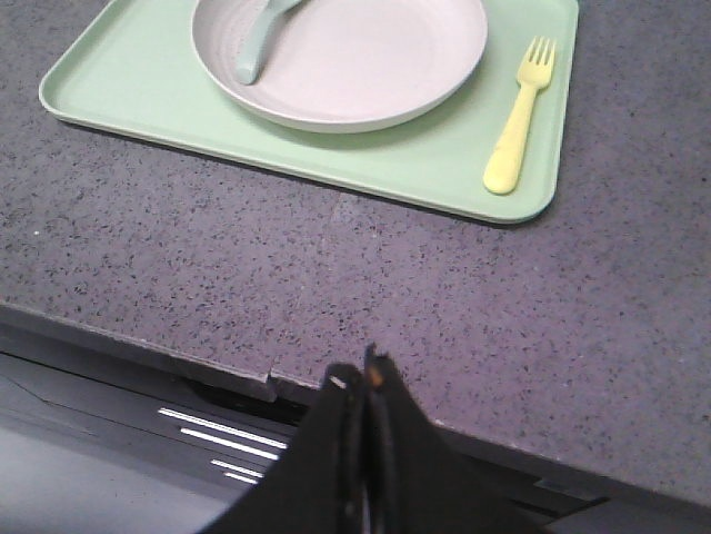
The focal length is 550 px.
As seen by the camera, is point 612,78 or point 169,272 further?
point 612,78

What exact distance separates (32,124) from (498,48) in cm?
35.9

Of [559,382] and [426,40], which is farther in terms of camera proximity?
[426,40]

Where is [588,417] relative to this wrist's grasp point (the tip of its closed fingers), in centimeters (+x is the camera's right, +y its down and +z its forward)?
(12.1, 5.4, 17.3)

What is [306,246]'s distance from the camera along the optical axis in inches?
13.62

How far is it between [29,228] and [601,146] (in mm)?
390

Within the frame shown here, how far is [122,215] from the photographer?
358 millimetres

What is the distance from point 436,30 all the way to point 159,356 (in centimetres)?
33.3

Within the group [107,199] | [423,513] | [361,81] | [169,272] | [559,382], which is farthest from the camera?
[361,81]

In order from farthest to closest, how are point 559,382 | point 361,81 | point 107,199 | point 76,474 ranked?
point 76,474
point 361,81
point 107,199
point 559,382

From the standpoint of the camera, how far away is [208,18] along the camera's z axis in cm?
43.1

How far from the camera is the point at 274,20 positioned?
1.449ft

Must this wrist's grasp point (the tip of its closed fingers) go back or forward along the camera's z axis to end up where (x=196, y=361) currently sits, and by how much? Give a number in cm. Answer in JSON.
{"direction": "forward", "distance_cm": 18.8}

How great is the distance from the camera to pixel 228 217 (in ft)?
1.174

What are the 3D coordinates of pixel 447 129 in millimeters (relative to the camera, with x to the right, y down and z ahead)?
(69, -90, 397)

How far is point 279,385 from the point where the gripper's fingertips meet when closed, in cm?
20.1

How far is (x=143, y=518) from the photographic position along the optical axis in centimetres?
107.0

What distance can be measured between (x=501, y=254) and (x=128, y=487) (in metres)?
1.033

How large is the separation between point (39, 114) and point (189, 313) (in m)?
0.212

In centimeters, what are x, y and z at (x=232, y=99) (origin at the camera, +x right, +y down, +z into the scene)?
(-8.2, -10.6, 37.9)

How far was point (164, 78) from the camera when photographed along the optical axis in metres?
0.424

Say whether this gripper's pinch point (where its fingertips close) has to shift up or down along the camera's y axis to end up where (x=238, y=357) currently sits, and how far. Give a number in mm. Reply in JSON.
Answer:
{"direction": "down", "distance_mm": 26}

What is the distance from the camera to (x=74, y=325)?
0.315 m

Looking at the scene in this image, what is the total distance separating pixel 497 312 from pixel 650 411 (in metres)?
0.092

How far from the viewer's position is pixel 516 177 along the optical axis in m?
0.366

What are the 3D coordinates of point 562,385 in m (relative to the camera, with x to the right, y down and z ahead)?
(0.114, 0.071, 0.299)
